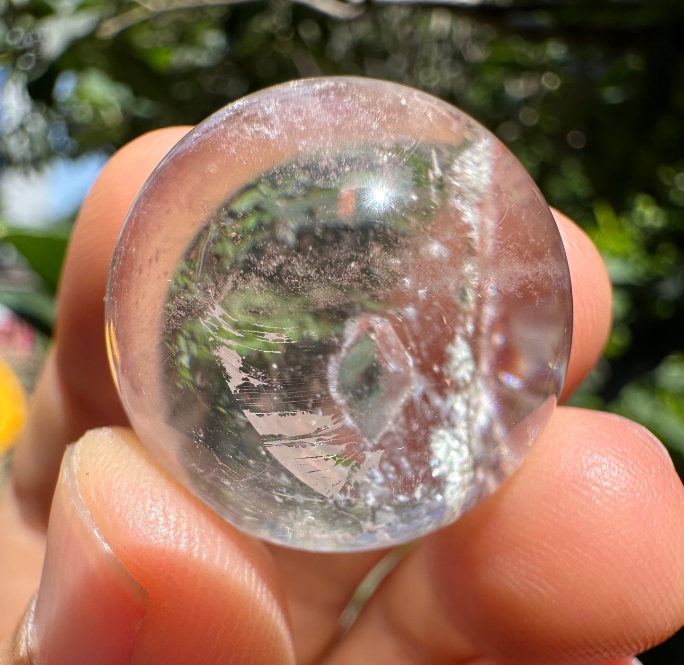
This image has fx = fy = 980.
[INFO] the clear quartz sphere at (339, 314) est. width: 0.031m.
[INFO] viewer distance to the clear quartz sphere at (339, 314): 0.062m.
